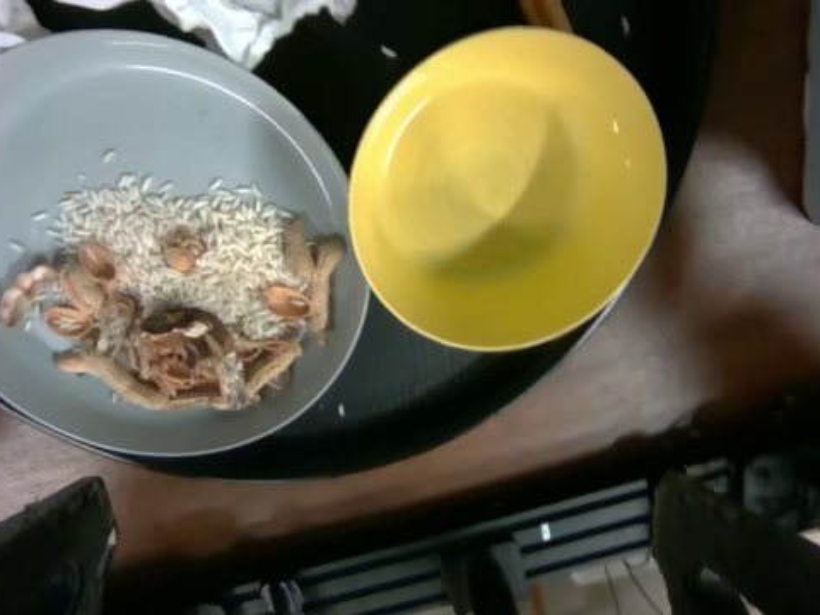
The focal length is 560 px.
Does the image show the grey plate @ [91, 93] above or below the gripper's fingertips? Above
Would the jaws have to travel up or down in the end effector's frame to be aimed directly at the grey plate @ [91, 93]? Up
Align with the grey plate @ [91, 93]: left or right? Left
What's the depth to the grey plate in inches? 8.3 in
